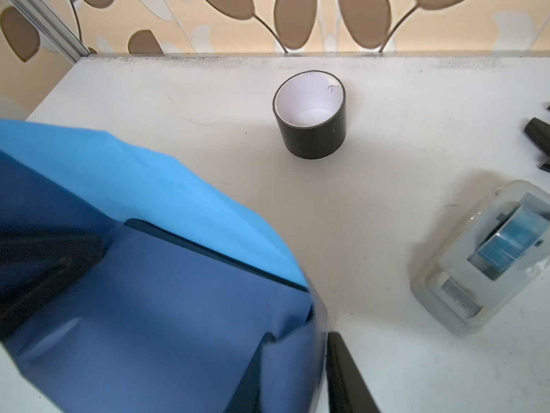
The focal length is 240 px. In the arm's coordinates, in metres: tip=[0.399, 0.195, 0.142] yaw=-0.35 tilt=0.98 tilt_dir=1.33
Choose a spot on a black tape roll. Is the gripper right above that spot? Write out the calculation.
Black tape roll: at (309, 100)
Where the gripper would land: (324, 348)
Offset right in the picture ≈ -0.003 m
Offset up in the picture ≈ 0.264 m
Picture right, in the arm's axes = (cos(yaw), sin(yaw)) = (cos(-0.35), sin(-0.35)) = (0.939, -0.343)
Picture up, in the arm's axes = (-sin(yaw), cos(yaw)) = (0.343, 0.939)
Move = offset right × picture right + offset up × picture up = -0.003 × (0.939, -0.343) + 0.264 × (0.343, 0.939) = (0.088, 0.249) m
Target = tip + move = (0.399, 0.195) + (0.088, 0.249) = (0.487, 0.444) m
Distance to move = √(0.088² + 0.249²) = 0.264 m
Lined up (within 0.02 m)? 0.264 ≥ 0.02, so no
